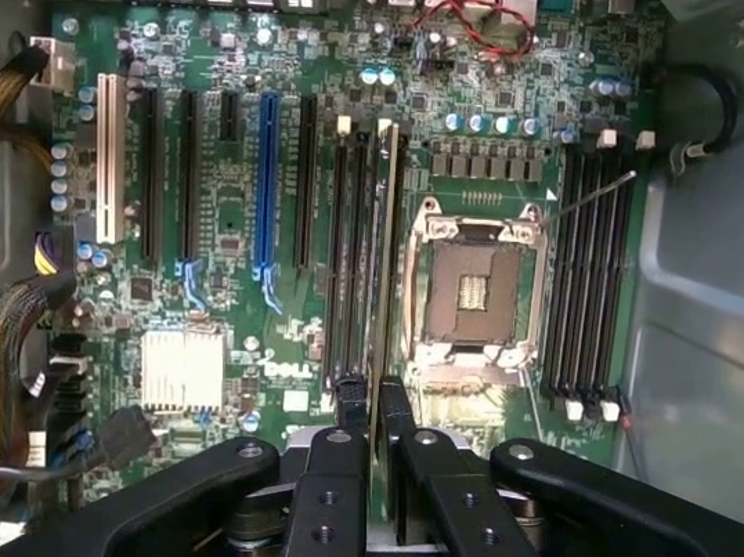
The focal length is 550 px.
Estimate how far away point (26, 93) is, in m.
0.272
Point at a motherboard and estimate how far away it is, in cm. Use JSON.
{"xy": [304, 203], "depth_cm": 28.7}
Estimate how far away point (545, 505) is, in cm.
9.4
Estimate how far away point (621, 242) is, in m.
0.294
